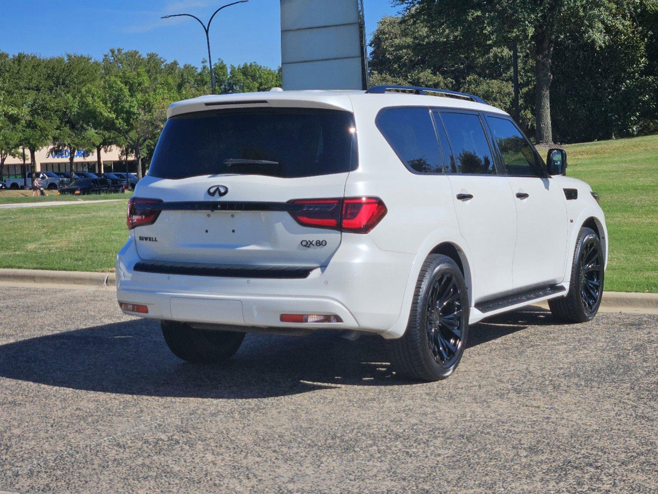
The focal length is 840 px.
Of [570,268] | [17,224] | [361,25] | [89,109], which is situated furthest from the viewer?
[89,109]

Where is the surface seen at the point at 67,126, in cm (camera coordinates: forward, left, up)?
(6538, 2037, 934)

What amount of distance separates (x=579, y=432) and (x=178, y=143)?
3.10m

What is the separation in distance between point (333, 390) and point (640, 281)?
4773 millimetres

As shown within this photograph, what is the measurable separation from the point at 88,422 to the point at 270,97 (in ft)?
7.37

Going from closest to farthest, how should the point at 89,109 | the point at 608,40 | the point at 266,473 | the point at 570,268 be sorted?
the point at 266,473
the point at 570,268
the point at 608,40
the point at 89,109

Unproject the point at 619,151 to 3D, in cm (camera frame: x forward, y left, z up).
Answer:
(3356, -1159, 381)

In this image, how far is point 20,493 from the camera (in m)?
3.77

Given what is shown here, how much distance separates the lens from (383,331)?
5086 millimetres

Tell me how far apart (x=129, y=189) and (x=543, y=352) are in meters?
49.0

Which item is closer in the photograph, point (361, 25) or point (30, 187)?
point (361, 25)

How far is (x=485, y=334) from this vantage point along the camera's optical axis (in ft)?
24.3

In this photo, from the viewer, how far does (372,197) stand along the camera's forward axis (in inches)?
197

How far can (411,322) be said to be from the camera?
525 cm

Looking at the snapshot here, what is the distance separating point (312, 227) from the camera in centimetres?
495

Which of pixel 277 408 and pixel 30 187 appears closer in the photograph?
pixel 277 408

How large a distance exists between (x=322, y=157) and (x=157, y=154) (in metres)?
1.29

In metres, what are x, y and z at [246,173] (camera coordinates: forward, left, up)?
(5.22, 0.51, 0.46)

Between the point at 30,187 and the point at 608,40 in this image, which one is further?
the point at 30,187

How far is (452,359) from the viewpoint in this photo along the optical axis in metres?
5.73

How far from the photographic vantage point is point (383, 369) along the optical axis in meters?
6.09

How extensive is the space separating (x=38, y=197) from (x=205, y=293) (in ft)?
110

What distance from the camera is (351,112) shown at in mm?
5238
